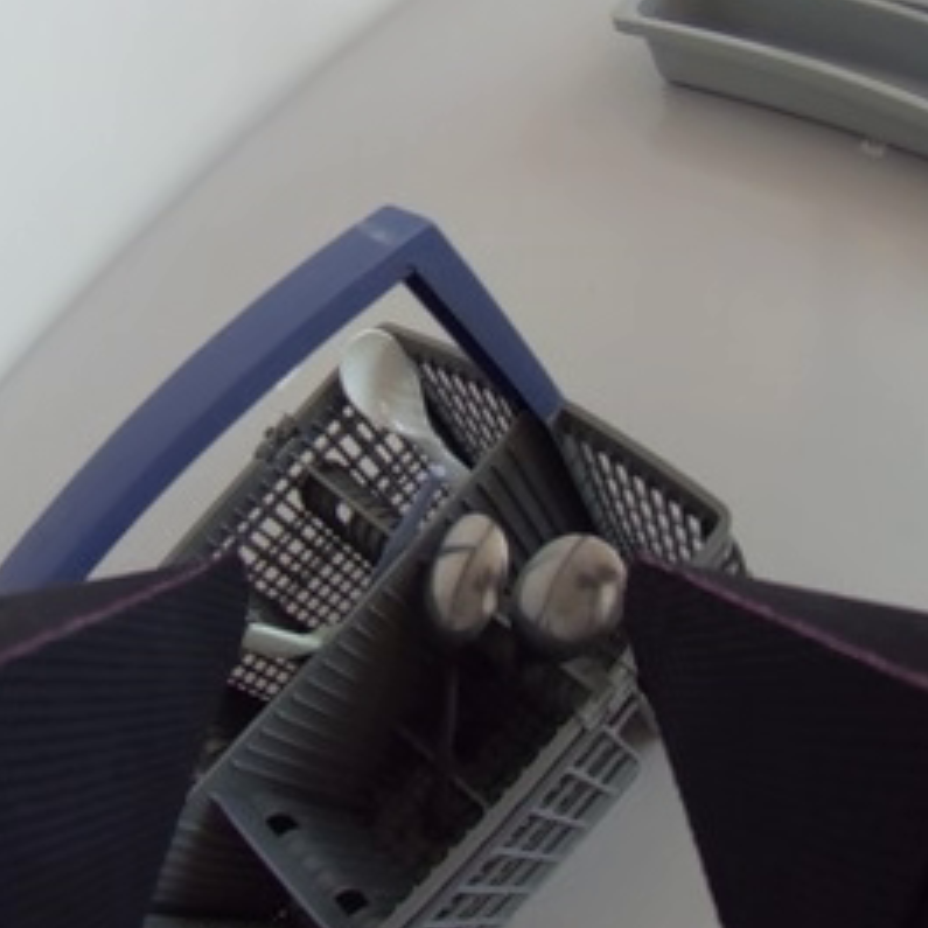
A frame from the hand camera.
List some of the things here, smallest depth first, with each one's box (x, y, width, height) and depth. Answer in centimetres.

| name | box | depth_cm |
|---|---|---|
| silver spoon | [515, 532, 112, 130] | 19.6 |
| silver spoon | [424, 511, 87, 263] | 21.9 |

